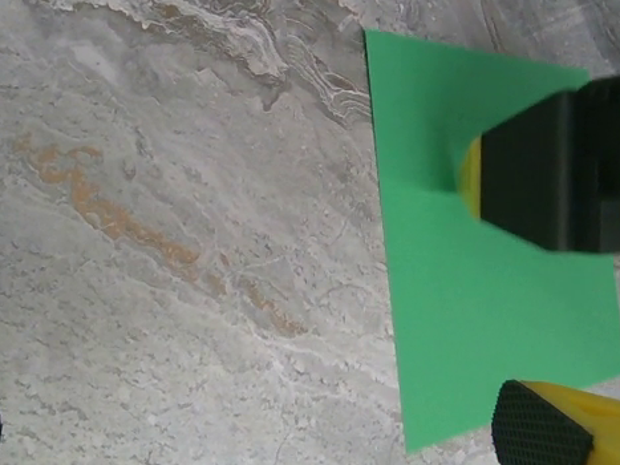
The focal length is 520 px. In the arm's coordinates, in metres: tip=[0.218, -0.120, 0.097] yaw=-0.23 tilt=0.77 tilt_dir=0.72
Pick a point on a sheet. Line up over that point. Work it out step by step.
Sheet: at (469, 319)
Going straight down, the gripper lands at: (111, 359)
Offset right in the image ~ 0.175 m
Offset up in the image ~ 0.008 m
Image right, in the arm's axes = (cos(yaw), sin(yaw)) = (cos(-0.23), sin(-0.23)) = (0.974, -0.228)
Image up, in the arm's axes = (-sin(yaw), cos(yaw)) = (0.228, 0.974)
Move = offset right * image right + offset up * image up = 0.175 * (0.974, -0.228) + 0.008 * (0.228, 0.974) = (0.172, -0.032) m
Target = tip + move = (0.218, -0.120) + (0.172, -0.032) = (0.390, -0.152) m
Length of the move = sqrt(0.172**2 + (-0.032)**2) = 0.175 m
Lined up before the move (within 0.02 m)? 0.175 >= 0.02, so no
